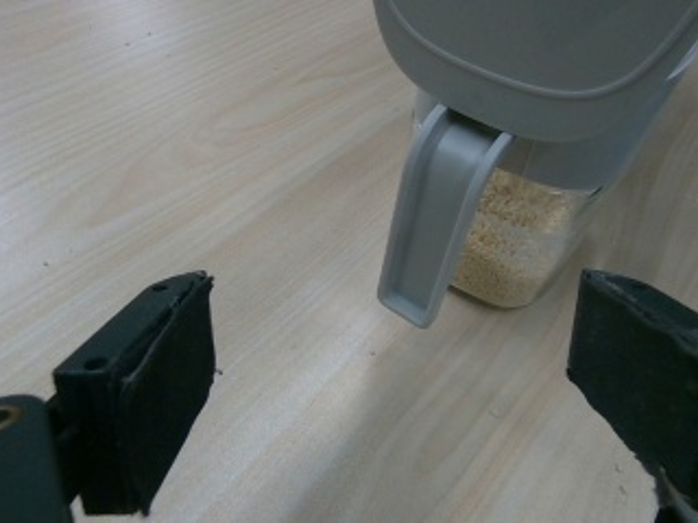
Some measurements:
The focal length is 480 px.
Camera-to-surface at (210,229) range?
[1] 218 mm [2] 103 mm
=> 1
Does the surface at (518,421) sit beyond the 74 mm mark from the camera?
[1] No [2] Yes
=> 2
distance camera the surface at (29,195)
[1] 142 mm [2] 225 mm
=> 2
Which has the lower depth value, the surface at (422,293) or the surface at (319,210)?
[1] the surface at (319,210) [2] the surface at (422,293)
=> 2
